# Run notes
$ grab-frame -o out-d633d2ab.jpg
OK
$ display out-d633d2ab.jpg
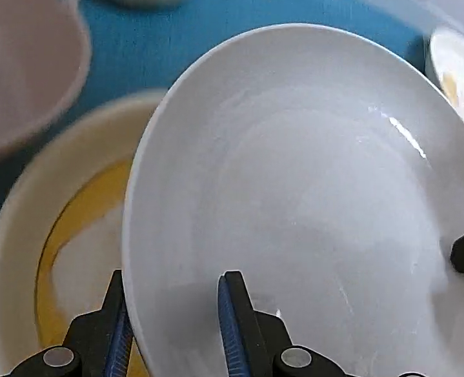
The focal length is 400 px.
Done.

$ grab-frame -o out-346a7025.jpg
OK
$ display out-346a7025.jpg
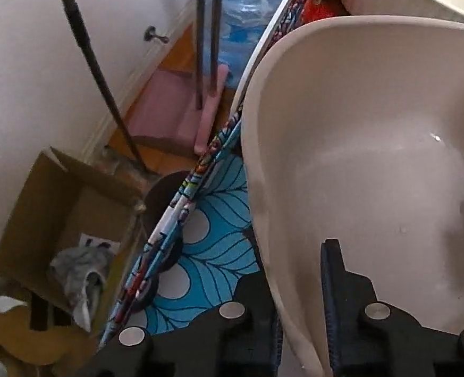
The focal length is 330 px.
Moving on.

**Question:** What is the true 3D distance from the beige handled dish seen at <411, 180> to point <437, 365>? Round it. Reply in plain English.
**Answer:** Looks like 11cm.

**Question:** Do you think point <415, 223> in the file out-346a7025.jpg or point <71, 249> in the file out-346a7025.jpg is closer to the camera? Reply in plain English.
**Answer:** Point <415, 223> in the file out-346a7025.jpg is closer.

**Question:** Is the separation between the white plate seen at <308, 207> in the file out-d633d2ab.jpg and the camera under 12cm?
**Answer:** nope

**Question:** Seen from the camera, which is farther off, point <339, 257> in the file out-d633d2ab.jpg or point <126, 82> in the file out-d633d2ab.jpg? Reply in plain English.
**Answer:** The farther one is point <126, 82> in the file out-d633d2ab.jpg.

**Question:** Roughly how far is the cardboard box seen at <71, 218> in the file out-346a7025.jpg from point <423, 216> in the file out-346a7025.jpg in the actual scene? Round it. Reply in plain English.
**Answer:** About 85cm, straight-line.

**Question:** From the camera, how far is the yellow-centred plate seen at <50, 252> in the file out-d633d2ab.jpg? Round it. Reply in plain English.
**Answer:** 20cm, roughly.

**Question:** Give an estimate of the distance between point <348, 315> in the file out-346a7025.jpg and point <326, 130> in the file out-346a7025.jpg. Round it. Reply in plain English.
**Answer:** Looks like 9cm.

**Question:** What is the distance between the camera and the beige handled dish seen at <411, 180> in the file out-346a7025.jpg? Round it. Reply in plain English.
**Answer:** Roughly 15cm from the viewpoint.

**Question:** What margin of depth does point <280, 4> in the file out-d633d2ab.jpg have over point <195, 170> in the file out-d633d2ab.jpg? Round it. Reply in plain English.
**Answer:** Estimated 23cm.

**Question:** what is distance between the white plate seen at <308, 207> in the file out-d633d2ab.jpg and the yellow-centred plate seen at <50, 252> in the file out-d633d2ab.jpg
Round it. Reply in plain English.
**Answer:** 14cm or so.

